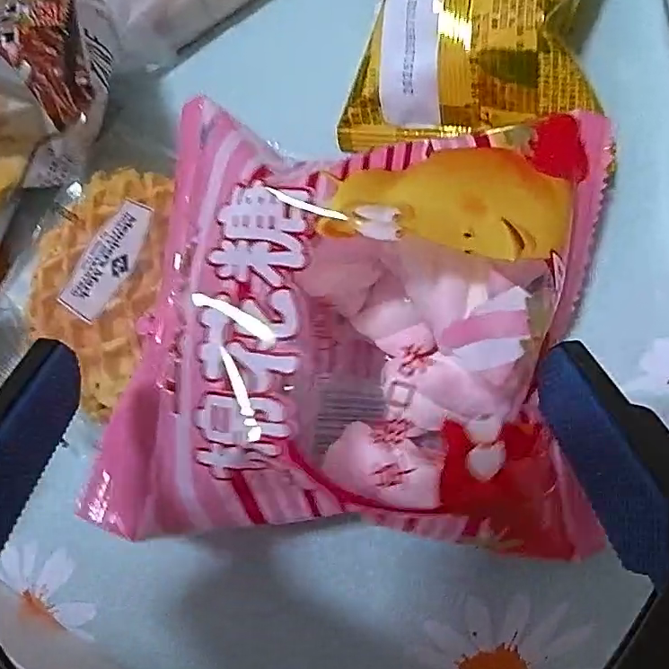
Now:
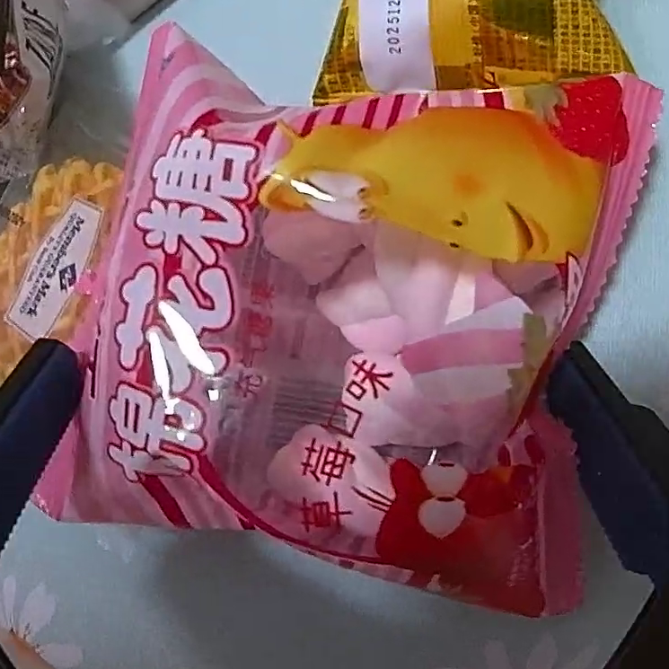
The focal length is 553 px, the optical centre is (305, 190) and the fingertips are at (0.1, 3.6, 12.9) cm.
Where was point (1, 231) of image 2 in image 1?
[54, 226]
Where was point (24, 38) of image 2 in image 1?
[89, 60]
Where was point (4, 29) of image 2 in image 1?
[74, 51]
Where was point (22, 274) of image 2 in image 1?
[75, 263]
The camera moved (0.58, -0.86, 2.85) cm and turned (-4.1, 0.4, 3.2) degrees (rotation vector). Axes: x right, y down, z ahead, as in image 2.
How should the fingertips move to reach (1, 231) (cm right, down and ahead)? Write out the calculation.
In image 1: (54, 226)
Lens distortion: too large to triangulate
Depth by eye ≈ 16.3 cm
Right of the camera ≈ -10.1 cm
Down from the camera ≈ 1.4 cm
From the fingertips = (right, down, depth) - fingertips = (-10.1, 1.4, 16.3) - (0.1, 3.6, 12.9) = (-10.2, -2.2, 3.4) cm
Would closing now pinch that exact spot? no
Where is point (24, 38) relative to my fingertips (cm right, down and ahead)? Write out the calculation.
In image 1: (89, 60)
Lens distortion: too large to triangulate
Depth by eye ≈ 15.0 cm
Right of the camera ≈ -8.7 cm
Down from the camera ≈ -4.7 cm
From the fingertips = (right, down, depth) - fingertips = (-8.7, -4.7, 15.0) - (0.1, 3.6, 12.9) = (-8.8, -8.3, 2.1) cm
Would closing now pinch that exact spot? no
